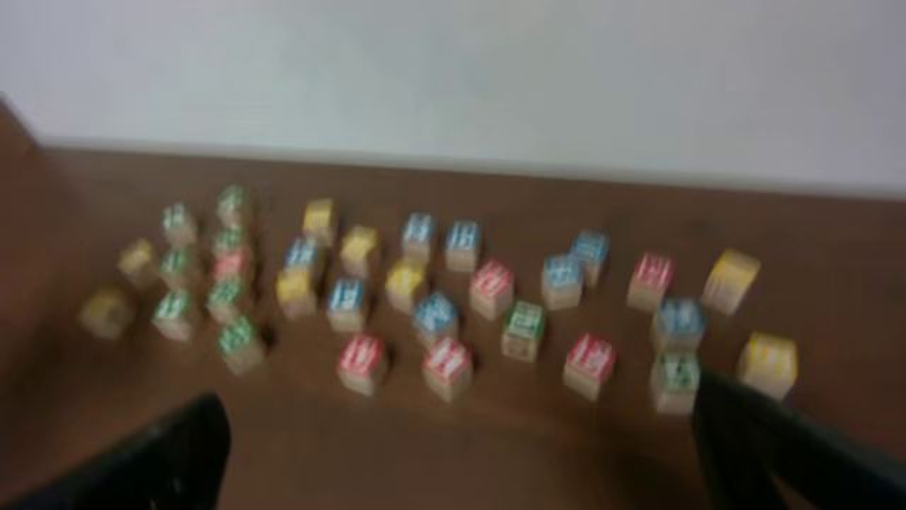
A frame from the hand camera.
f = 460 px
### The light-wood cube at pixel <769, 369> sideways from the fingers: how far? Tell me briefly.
I'd say 9.4 inches to the right.

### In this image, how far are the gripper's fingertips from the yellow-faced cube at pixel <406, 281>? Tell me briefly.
About 14.1 inches.

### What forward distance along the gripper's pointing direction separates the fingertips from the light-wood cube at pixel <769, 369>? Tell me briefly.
Approx. 8.0 inches.

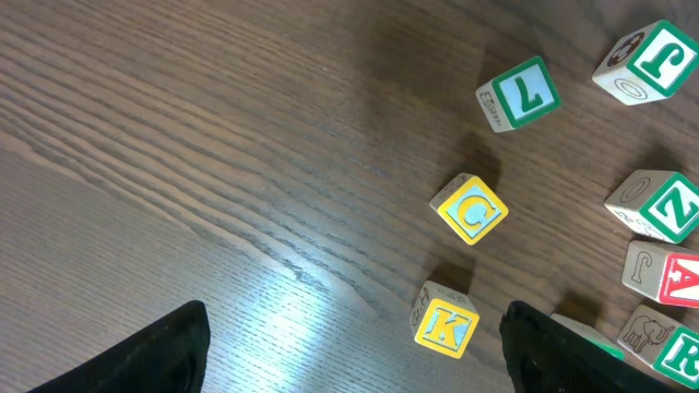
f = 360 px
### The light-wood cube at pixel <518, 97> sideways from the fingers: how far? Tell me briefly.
I'd say 3.6 inches to the right.

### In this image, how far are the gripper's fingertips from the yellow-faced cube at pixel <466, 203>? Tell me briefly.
About 4.9 inches.

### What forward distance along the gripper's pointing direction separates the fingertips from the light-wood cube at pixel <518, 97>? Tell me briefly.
Approx. 4.9 inches.

